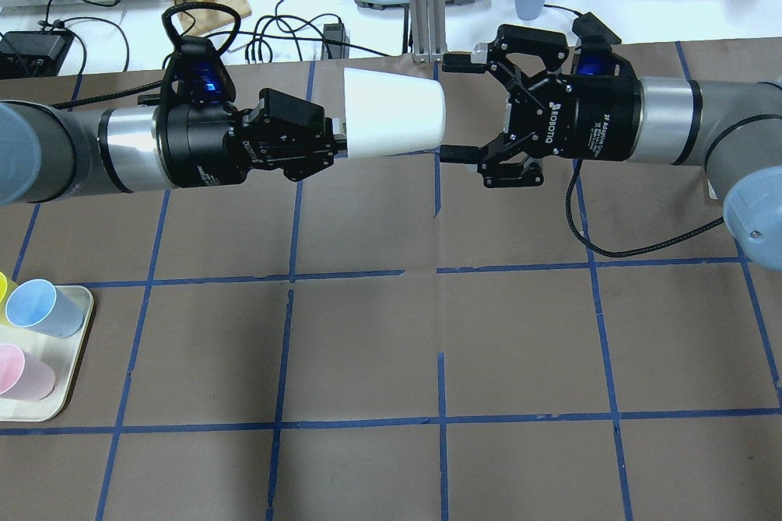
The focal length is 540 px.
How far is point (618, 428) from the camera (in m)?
0.77
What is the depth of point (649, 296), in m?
0.84
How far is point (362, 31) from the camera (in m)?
1.22
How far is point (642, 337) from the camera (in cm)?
82.4
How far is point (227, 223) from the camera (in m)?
0.94
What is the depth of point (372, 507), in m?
0.74
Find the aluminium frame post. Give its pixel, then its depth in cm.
(428, 16), 97.0 cm
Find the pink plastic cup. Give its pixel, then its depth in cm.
(5, 371), 81.3 cm
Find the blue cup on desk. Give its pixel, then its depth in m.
(527, 10), 1.188 m
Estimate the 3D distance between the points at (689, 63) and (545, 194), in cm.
40.9
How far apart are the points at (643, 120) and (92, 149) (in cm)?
47.1
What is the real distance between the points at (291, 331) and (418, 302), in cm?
20.5
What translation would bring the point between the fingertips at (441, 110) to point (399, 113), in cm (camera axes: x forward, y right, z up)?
-5.3, -3.6, -1.9
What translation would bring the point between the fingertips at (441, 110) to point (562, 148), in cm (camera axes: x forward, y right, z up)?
-1.2, 10.9, -3.8
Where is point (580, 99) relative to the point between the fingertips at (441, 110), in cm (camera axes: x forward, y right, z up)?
-4.3, 11.7, -0.5
